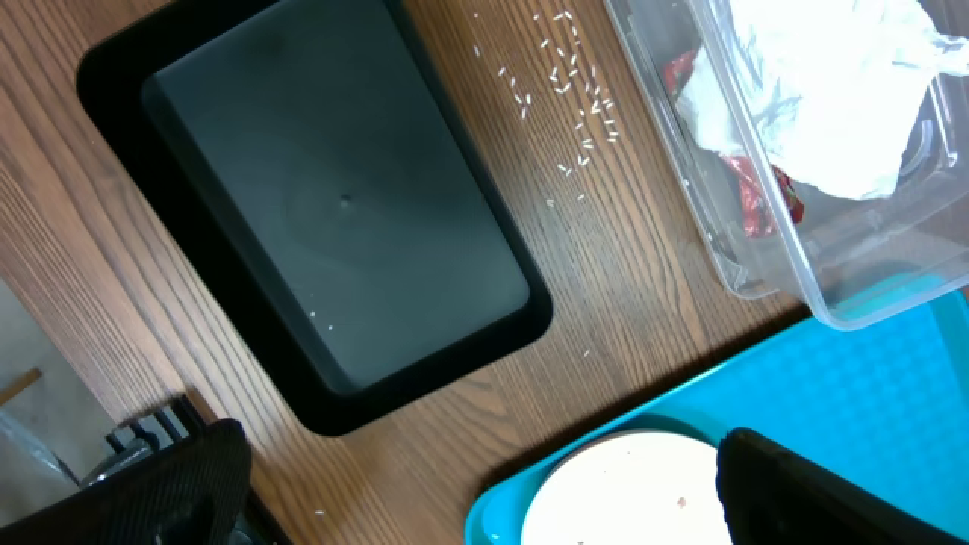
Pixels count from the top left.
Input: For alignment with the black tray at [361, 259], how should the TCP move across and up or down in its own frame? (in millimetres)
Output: left 87 mm, down 68 mm
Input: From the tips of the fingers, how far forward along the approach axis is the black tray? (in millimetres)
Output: about 237 mm
